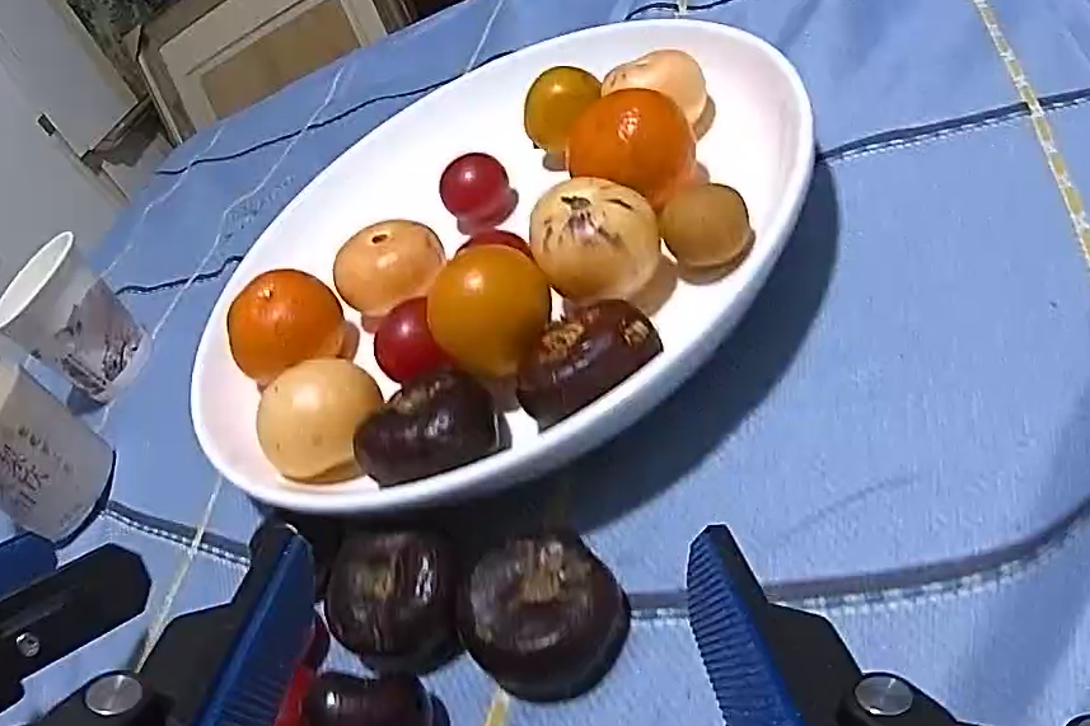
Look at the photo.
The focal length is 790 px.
The paper cup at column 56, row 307 vs the dark fruit at column 545, row 610: smaller in real life is the dark fruit.
In the image, the paper cup is, relative to the dark fruit at column 545, row 610, on the left.
Relative to the white oval plate at column 756, row 145, the paper cup is on the left in the image.
Against the dark fruit at column 545, row 610, in depth from the camera, the paper cup is farther.
The vertical direction in the picture that takes the dark fruit at column 545, row 610 to the paper cup is up.
the paper cup is the destination; in depth from the camera, the white oval plate at column 756, row 145 goes farther
The way the white oval plate at column 756, row 145 must go, vertically in the frame, to land at the paper cup is down.
